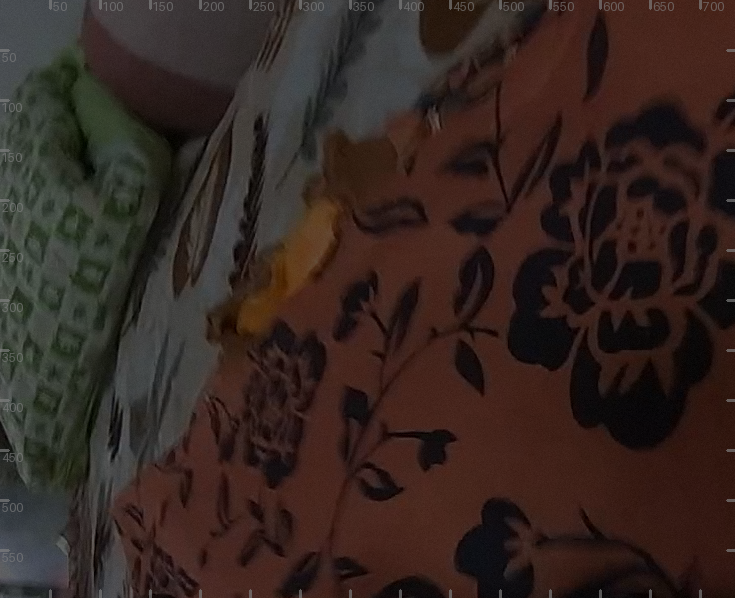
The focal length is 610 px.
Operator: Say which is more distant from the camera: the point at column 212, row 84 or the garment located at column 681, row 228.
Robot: the point at column 212, row 84
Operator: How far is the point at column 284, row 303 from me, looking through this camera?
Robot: 26 centimeters
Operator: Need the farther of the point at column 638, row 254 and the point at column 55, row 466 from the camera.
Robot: the point at column 55, row 466
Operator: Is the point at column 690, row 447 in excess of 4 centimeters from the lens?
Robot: yes
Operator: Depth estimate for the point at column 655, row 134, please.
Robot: 11 centimeters
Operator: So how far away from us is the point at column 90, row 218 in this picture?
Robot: 57 centimeters
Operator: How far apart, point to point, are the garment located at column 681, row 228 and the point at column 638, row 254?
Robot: 1 centimeter
